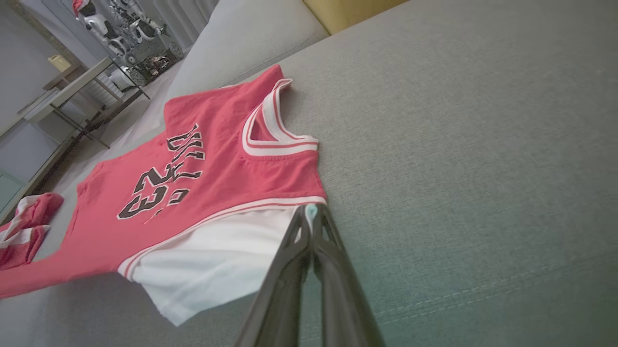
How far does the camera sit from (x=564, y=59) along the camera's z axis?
199 mm

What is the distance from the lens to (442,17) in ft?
1.035

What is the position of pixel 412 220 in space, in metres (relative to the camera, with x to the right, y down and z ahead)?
(0.078, 0.021, 0.179)

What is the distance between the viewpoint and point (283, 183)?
0.226 metres

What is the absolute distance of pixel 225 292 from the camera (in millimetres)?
136

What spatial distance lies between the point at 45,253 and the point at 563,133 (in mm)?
675

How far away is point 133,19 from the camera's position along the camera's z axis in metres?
2.655

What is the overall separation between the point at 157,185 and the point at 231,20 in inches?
37.98

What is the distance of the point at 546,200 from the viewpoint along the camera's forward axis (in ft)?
0.496

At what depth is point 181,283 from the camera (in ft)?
0.470

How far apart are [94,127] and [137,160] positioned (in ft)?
8.790

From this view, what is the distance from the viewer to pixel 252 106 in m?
0.325

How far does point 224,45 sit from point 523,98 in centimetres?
81.2

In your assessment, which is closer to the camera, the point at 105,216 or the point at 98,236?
the point at 98,236

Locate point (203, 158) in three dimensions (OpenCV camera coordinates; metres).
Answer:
(-0.131, -0.043, 0.296)

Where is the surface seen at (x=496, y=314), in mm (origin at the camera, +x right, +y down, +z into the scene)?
(111, 72, 136)

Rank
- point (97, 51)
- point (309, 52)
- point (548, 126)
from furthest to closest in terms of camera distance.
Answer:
point (97, 51)
point (309, 52)
point (548, 126)

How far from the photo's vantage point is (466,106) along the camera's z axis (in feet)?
0.692

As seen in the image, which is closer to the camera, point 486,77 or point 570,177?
point 570,177

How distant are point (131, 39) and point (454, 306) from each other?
4.024 metres

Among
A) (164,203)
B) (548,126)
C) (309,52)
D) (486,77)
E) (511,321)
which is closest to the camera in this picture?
(511,321)

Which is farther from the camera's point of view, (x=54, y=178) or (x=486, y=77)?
(x=54, y=178)

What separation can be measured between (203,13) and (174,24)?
1.378 feet
